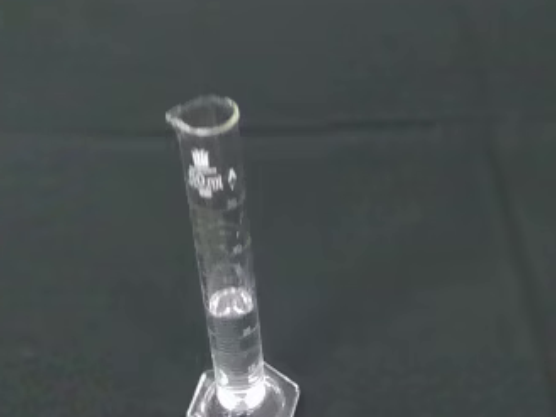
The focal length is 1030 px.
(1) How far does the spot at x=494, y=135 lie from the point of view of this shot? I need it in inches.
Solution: 28.9 inches
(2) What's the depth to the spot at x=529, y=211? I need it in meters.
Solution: 0.671 meters
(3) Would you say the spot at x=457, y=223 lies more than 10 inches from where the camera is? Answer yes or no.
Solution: yes
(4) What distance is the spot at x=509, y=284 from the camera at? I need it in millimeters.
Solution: 621 millimeters
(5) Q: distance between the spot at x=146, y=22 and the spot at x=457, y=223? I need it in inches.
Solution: 13.9 inches
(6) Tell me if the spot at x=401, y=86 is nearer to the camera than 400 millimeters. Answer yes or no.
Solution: no
